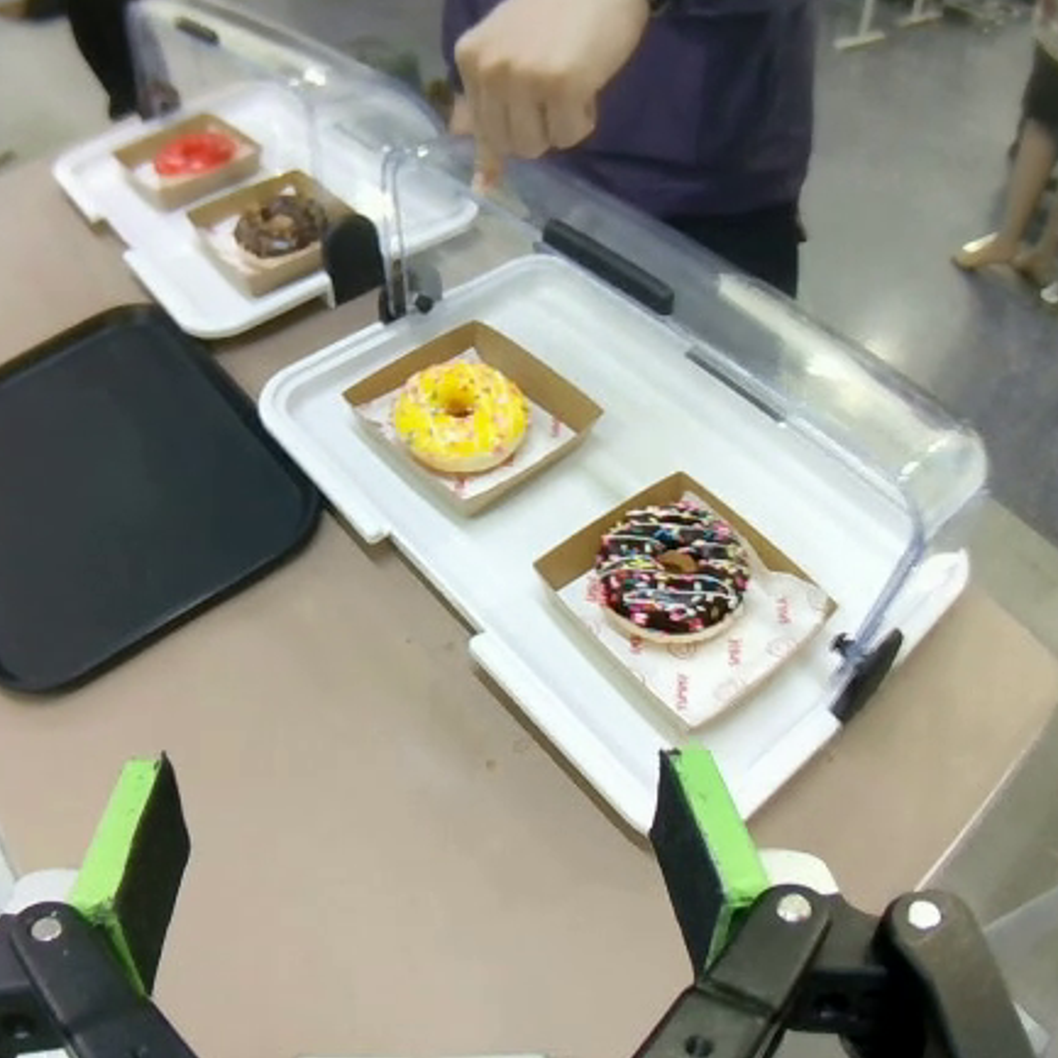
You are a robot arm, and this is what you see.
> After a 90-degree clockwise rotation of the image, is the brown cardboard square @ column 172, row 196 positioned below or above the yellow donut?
above
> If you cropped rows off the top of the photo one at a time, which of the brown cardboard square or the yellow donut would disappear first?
the brown cardboard square
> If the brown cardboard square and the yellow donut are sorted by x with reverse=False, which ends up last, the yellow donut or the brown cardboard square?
the yellow donut
